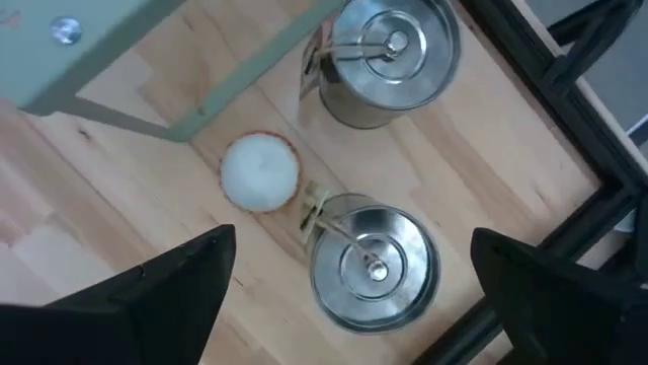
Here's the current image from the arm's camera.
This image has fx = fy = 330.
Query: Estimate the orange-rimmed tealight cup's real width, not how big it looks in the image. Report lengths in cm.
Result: 5.6 centimetres
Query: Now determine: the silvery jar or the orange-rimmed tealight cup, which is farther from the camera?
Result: the orange-rimmed tealight cup
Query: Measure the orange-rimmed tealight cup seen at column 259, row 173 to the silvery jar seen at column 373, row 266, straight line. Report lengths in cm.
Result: 10.5 centimetres
